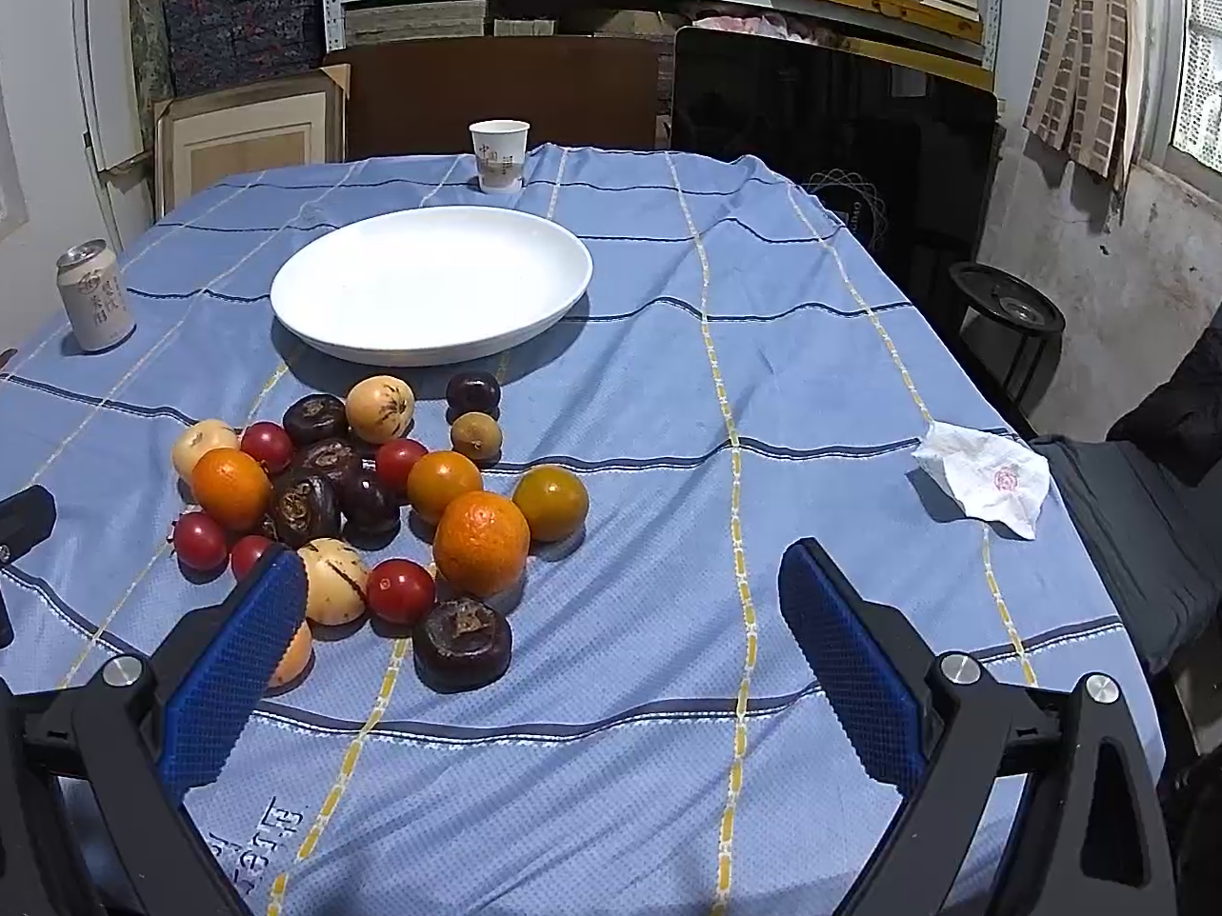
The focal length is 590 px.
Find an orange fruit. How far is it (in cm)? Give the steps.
Position in the image: (482, 538)
Edges: (468, 594), (494, 493)
Size in pixels = sqrt((494 - 468)^2 + (594 - 493)^2) = 104 px
Actual size ≈ 4.6 cm
Depth = focal length * actual size / size in pixels = 590 * 4.6 / 104 = 26.1 cm
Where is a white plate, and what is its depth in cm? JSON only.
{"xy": [450, 285], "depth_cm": 49.0}
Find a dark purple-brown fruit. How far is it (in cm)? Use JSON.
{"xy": [460, 646], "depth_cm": 21.7}
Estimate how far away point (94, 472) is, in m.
0.31
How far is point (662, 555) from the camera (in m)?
0.27
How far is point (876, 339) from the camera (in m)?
0.42
